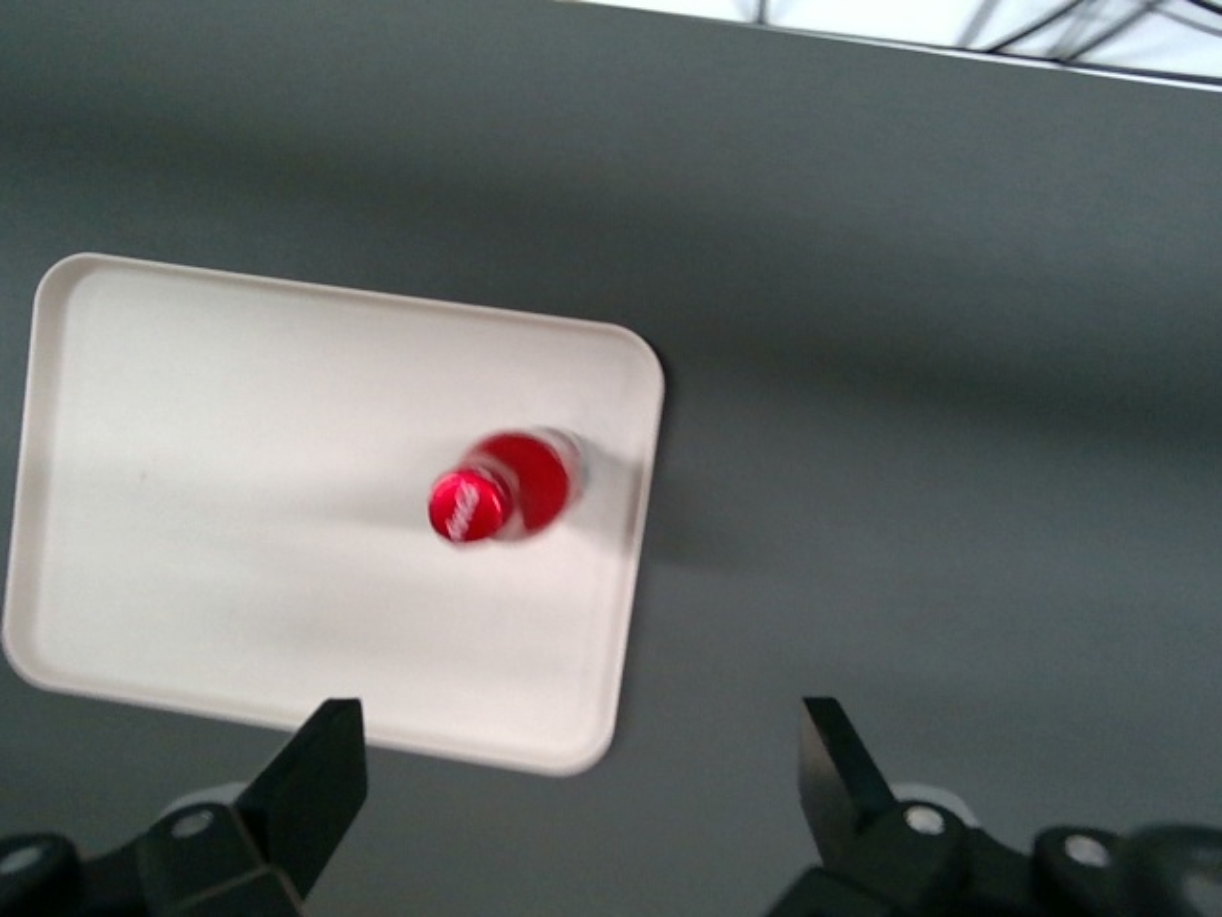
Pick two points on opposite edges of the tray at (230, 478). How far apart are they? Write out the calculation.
True size ≈ 38.0 cm
Opposite edges: (17, 473), (639, 558)
Size in pixels = sqrt((639 - 17)^2 + (558 - 473)^2) = 628 px
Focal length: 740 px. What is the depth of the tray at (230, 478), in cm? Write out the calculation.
Distance = focal length * true size / size in pixels = 740 * 38.0 / 628 = 44.8 cm
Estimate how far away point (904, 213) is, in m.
0.423
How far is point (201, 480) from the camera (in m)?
0.440
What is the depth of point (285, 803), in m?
0.108
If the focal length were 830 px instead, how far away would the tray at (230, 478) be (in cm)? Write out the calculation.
Distance = focal length * true size / size in pixels = 830 * 38.0 / 628 = 50.2 cm
